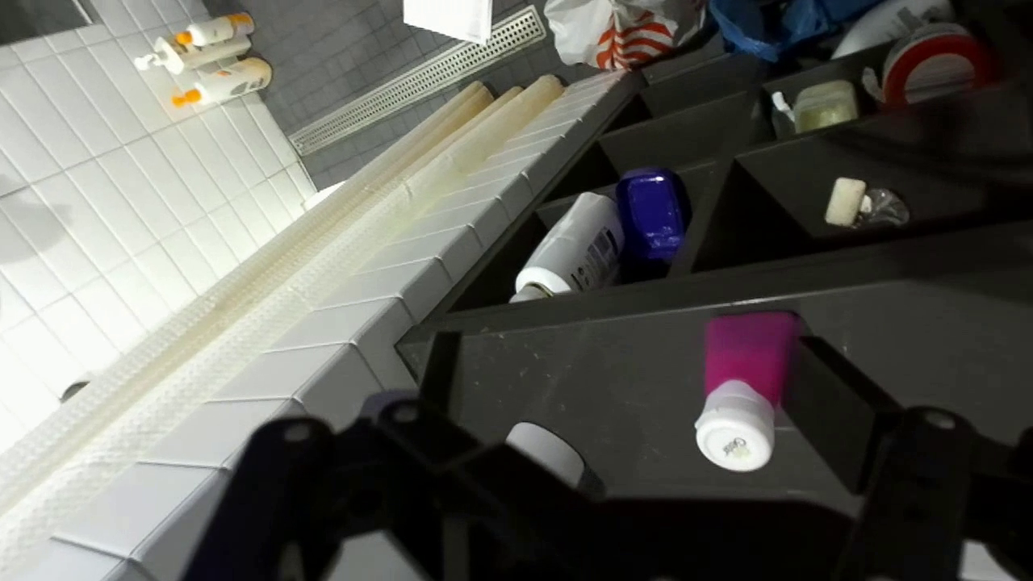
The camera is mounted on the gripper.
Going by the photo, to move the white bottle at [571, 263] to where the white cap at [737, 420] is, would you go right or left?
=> right
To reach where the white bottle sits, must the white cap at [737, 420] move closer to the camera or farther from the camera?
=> farther
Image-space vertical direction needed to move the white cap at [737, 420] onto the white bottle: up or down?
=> up
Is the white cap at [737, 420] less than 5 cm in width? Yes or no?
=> yes
